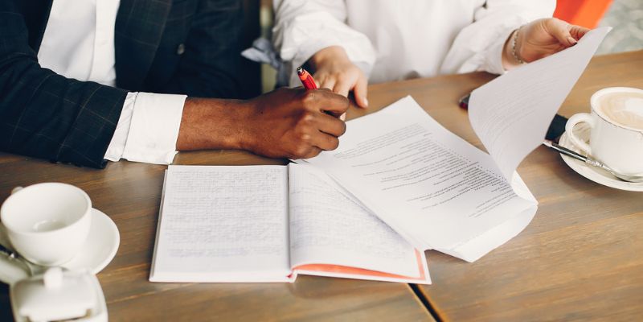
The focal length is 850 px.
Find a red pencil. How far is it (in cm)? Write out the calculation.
Pixel: (311, 84)
Opposite edges: (296, 68), (343, 120)
Apparent size = sqrt((343 - 296)**2 + (120 - 68)**2) = 70 px
True size ~ 8.9 cm
Depth = focal length * true size / apparent size = 850 * 8.9 / 70 = 108.1 cm
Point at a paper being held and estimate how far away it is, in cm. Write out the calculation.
Pixel: (526, 102)
Opposite edges: (485, 147), (605, 26)
Apparent size = sqrt((605 - 485)**2 + (147 - 26)**2) = 170 px
True size ~ 20.5 cm
Depth = focal length * true size / apparent size = 850 * 20.5 / 170 = 102.5 cm
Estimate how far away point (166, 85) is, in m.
1.448
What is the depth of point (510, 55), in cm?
127.9
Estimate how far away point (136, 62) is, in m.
1.339
